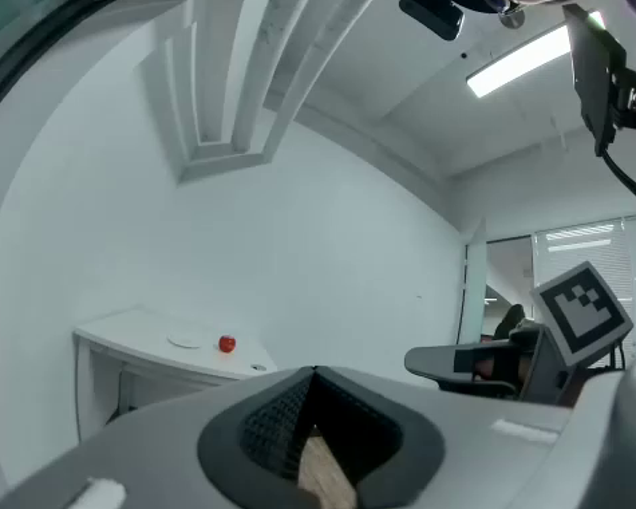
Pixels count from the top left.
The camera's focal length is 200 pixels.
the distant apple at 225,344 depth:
2.7 ft
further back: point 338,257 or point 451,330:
point 451,330
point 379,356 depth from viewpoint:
5.3 ft
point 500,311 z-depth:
8.8 ft
